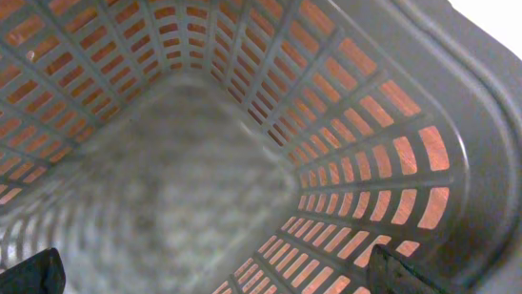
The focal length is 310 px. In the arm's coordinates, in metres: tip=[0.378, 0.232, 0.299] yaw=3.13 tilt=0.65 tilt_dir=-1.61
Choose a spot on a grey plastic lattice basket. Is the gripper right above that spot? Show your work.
Grey plastic lattice basket: at (307, 102)
Spot straight below the gripper: (210, 228)
Offset right in the picture: about 0.080 m
Offset up in the picture: about 0.110 m
Picture right, in the arm's axes = (cos(yaw), sin(yaw)) = (cos(3.13), sin(3.13)) = (-1.000, 0.012)
Picture up, in the arm's axes = (-sin(yaw), cos(yaw)) = (-0.012, -1.000)
Move = offset right * picture right + offset up * picture up = 0.080 * (-1.000, 0.012) + 0.110 * (-0.012, -1.000) = (-0.081, -0.109) m
Target = tip + move = (0.378, 0.232) + (-0.081, -0.109) = (0.297, 0.123) m
Distance to move = sqrt((-0.081)^2 + (-0.109)^2) = 0.136 m
Lined up (within 0.02 m)? 0.136 >= 0.02, so no
